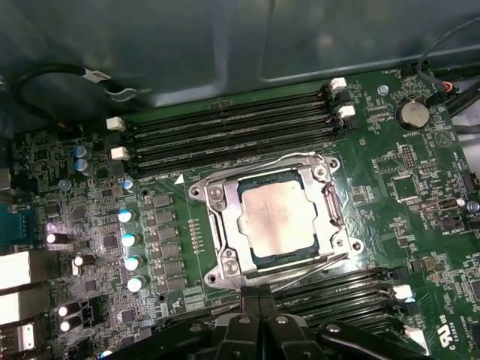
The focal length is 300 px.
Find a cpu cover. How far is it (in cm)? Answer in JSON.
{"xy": [226, 228], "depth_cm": 18.5}
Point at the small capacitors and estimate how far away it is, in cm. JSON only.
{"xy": [128, 240], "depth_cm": 17.7}
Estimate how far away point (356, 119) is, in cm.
21.0
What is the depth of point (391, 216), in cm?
19.7
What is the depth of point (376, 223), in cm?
19.5
